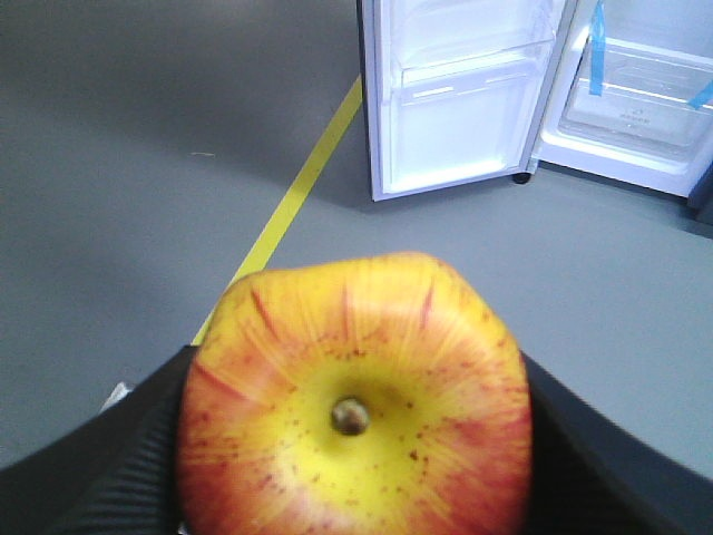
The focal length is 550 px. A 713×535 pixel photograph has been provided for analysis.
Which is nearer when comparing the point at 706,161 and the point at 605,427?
the point at 605,427

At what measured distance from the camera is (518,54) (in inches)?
40.43

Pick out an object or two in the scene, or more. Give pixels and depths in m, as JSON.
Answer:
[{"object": "apple", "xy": [351, 401], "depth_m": 0.099}]

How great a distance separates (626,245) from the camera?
127.5 cm

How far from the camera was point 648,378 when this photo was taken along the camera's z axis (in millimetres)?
1108

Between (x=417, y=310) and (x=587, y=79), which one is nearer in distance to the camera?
(x=417, y=310)

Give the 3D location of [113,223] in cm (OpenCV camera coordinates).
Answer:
(-62.3, -6.8, 141.6)

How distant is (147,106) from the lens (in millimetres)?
1652

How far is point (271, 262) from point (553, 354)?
66.3 cm

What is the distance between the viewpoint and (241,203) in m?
1.42

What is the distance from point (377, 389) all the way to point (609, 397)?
1144 mm

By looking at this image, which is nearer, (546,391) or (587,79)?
(546,391)

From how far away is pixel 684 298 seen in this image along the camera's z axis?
3.919 feet

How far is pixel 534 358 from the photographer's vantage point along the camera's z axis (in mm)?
1207

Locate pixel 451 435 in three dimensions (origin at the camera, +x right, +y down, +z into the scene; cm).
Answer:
(1.6, 3.1, 9.4)

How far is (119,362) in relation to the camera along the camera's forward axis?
120.7 centimetres

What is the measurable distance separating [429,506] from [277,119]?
1566mm

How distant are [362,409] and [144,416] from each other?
0.04 m
